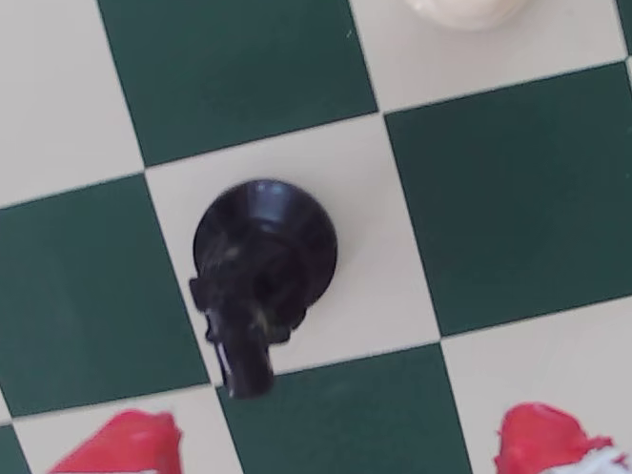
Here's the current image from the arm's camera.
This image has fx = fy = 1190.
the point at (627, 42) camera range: 16.7 centimeters.
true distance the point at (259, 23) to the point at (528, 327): 6.2 centimeters.
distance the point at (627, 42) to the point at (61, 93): 8.6 centimeters.
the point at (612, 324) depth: 17.9 centimeters.
